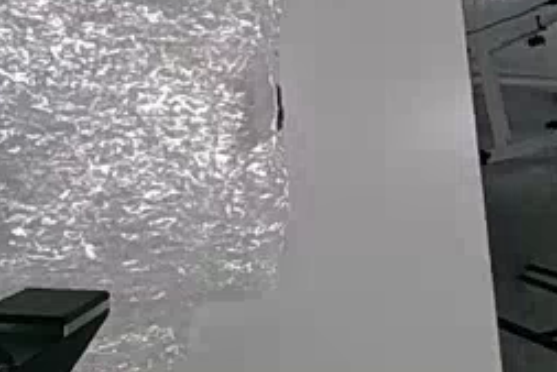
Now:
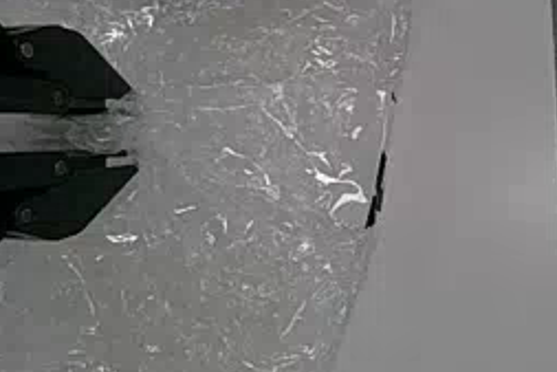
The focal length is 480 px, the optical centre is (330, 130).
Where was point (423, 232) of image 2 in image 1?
[362, 113]
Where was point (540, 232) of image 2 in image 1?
[454, 111]
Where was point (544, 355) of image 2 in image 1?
[464, 206]
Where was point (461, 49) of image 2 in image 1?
out of view
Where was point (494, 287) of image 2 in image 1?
[422, 155]
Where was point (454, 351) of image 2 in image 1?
[395, 206]
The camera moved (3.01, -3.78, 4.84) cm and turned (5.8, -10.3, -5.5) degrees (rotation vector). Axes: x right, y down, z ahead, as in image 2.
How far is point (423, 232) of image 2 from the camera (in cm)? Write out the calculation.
Match in image 1: (362, 113)
Lens distortion: small
Without the rotation = (362, 113) rotated by (-5.8, 10.3, 5.5) degrees = (450, 169)
Disparity in y = 169 − 232 = -63 px
Pixels from centre = 169 − 130 = 39 px
Depth = (focal length × move down − pixels from centre × move ahead) / disparity = (480 × (-3.78) − 39 × 4.84) / (-63) = (-1814.4 − 188.76) / (-63) = -2003.16 / (-63) = 31.8 cm
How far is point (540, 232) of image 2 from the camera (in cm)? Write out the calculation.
Match in image 1: (454, 111)
Lens distortion: small
Without the rotation = (454, 111) rotated by (-5.8, 10.3, 5.5) degrees = (551, 177)
Disparity in y = 177 − 232 = -55 px
Pixels from centre = 177 − 130 = 47 px
Depth = (focal length × move down − pixels from centre × move ahead) / disparity = (480 × (-3.78) − 47 × 4.84) / (-55) = (-1814.4 − 227.48) / (-55) = -2041.88 / (-55) = 37.1 cm
